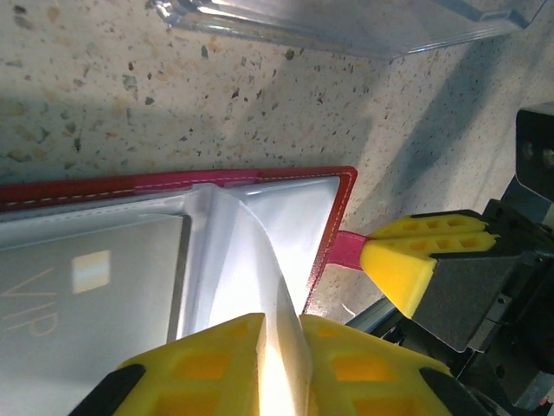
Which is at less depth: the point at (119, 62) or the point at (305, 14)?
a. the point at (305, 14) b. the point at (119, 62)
b
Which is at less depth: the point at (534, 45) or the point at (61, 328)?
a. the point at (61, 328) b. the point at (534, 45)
a
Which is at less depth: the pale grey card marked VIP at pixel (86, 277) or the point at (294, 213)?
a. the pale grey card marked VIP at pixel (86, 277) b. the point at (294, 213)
a
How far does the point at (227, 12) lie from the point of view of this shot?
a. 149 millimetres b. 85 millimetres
b
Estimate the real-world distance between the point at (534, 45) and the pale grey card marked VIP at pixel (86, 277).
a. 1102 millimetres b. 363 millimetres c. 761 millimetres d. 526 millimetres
b
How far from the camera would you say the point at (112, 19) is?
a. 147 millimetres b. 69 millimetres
b
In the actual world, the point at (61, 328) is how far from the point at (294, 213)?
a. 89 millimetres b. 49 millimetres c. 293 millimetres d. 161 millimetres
a
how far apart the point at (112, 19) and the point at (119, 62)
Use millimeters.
8 millimetres
